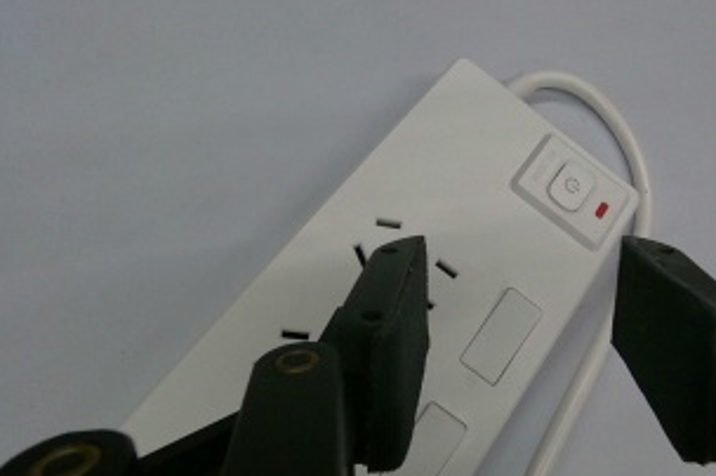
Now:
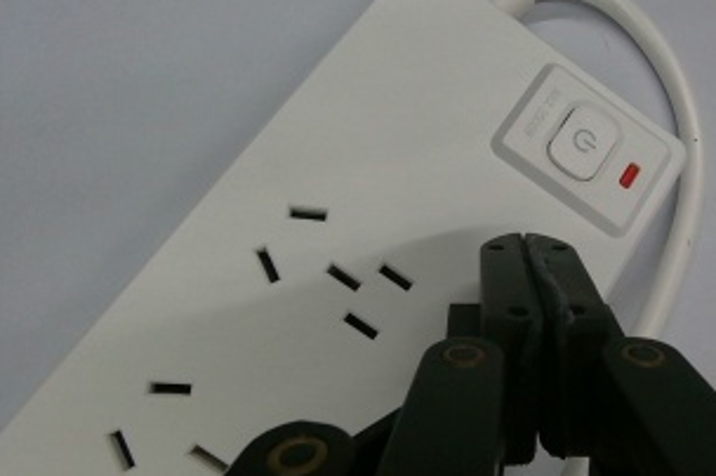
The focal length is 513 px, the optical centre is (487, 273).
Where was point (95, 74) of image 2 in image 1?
[227, 122]
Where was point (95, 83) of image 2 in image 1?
[226, 129]
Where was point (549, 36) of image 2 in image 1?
[544, 113]
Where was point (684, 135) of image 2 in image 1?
[638, 186]
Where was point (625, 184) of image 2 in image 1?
[599, 216]
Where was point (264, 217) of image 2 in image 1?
[359, 224]
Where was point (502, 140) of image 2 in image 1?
[518, 182]
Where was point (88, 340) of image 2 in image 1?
[241, 299]
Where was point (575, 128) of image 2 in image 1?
[566, 177]
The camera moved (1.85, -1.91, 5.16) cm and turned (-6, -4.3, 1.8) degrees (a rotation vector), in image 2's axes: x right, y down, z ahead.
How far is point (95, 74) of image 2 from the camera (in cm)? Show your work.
Same point in image 1: (227, 122)
Lens distortion: small
Corrected for the turn = (227, 122) rotated by (6, 4.3, -1.8) degrees = (260, 76)
Parallax in x = 260 - 95 = 165 px
Pixels from centre = 260 - 487 = -227 px
Depth = (focal length · move right - pixels from centre · move ahead) / parallax = (513 · 1.85 - (-227) · 5.16) / 165 = (949.05 - (-1171.32)) / 165 = 2120.37 / 165 = 12.9 cm
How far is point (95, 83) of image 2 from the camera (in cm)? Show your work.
Same point in image 1: (226, 129)
Lens distortion: small
Corrected for the turn = (226, 129) rotated by (6, 4.3, -1.8) degrees = (260, 83)
Parallax in x = 260 - 95 = 165 px
Pixels from centre = 260 - 487 = -227 px
Depth = (focal length · move right - pixels from centre · move ahead) / parallax = (513 · 1.85 - (-227) · 5.16) / 165 = (949.05 - (-1171.32)) / 165 = 2120.37 / 165 = 12.9 cm
